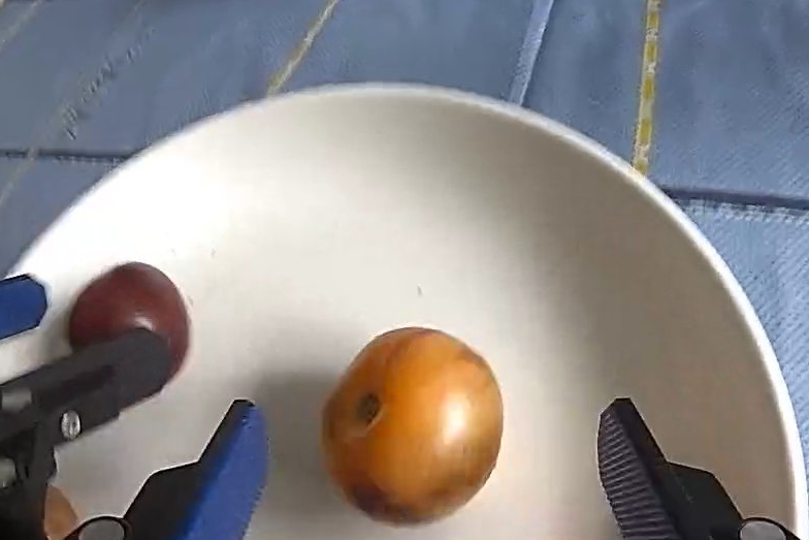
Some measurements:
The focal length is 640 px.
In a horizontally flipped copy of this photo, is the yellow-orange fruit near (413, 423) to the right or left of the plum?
Left

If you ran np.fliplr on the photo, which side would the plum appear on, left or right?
Right

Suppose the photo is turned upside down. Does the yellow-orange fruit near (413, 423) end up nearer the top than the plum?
Yes

